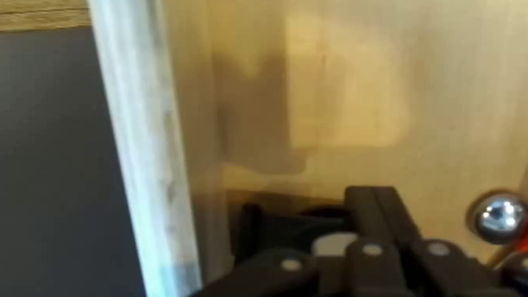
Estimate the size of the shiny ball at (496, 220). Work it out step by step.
Real size ≈ 2.1 cm
Edges: (475, 233), (525, 203)
Size in pixels = √((525 - 475)² + (233 - 203)²) = 58 px
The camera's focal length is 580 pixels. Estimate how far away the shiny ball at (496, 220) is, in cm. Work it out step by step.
Distance from the camera = focal length · real size / size in pixels = 580 · 2.1 / 58 = 21.0 cm
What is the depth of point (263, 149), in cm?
20.9
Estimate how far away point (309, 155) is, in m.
0.211
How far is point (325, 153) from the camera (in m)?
0.211
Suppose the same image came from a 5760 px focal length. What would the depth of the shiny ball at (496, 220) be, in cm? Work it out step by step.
Distance from the camera = focal length · real size / size in pixels = 5760 · 2.1 / 58 = 208.6 cm
